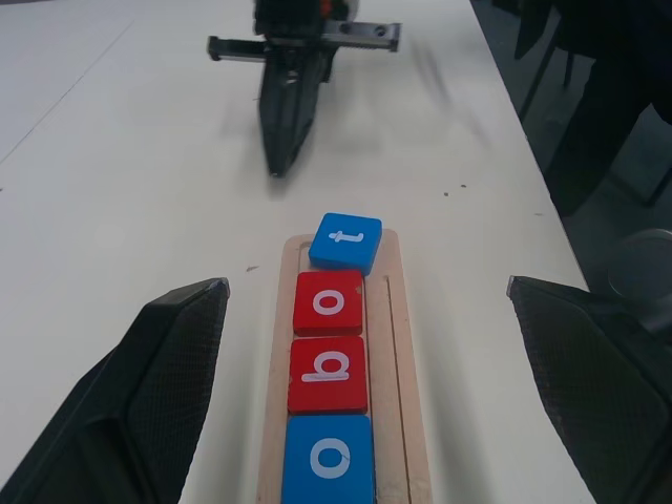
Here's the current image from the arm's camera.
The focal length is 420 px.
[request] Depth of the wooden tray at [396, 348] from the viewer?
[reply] 16.4 cm
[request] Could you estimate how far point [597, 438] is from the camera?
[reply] 7.0 cm
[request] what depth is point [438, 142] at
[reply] 27.2 cm
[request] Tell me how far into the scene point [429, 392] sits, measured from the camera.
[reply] 16.4 cm
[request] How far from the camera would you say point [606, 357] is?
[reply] 6.8 cm
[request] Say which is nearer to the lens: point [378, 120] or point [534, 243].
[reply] point [534, 243]
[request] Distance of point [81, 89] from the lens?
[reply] 37.9 cm
